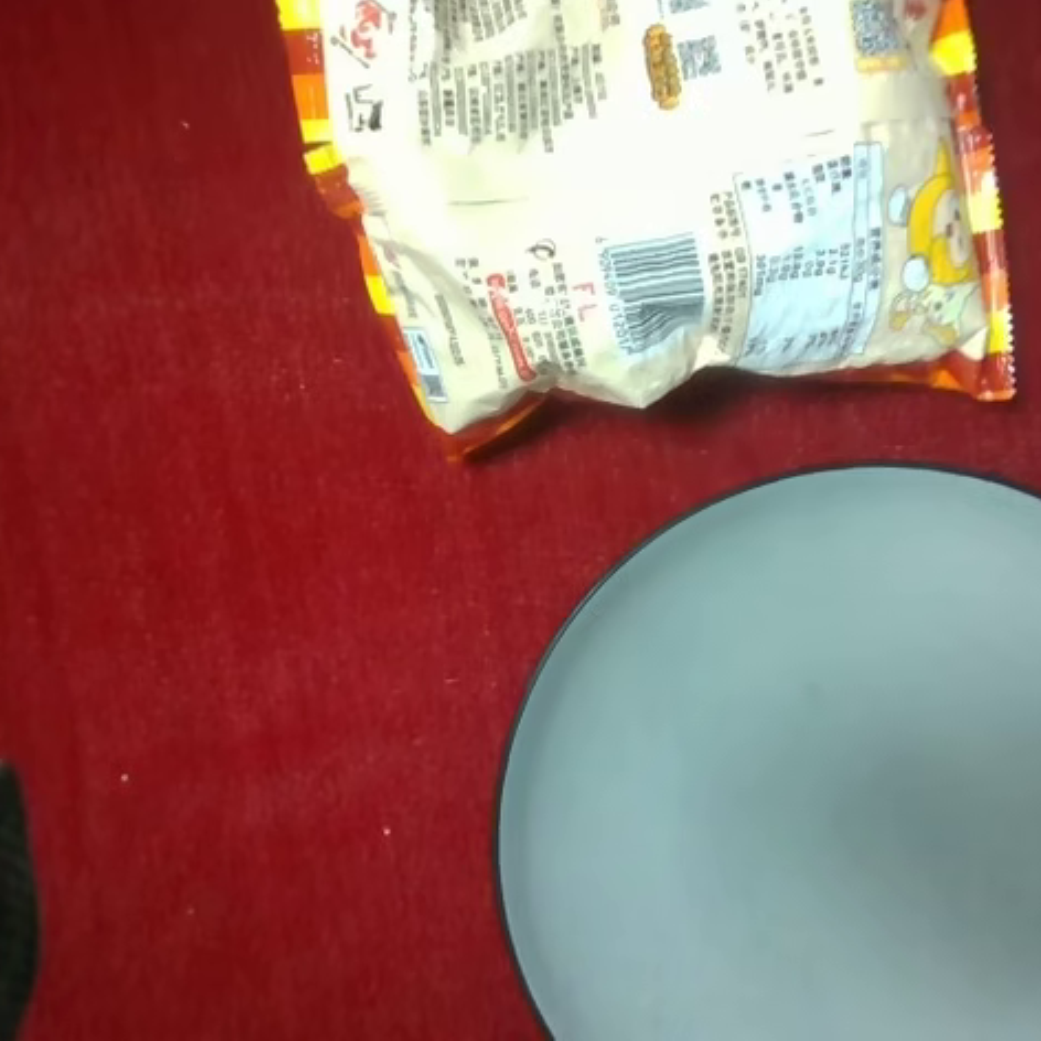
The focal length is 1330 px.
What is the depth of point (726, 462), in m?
0.410
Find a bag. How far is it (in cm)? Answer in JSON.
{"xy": [675, 181], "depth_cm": 35.0}
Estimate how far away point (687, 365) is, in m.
0.352
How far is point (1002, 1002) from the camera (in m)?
0.401
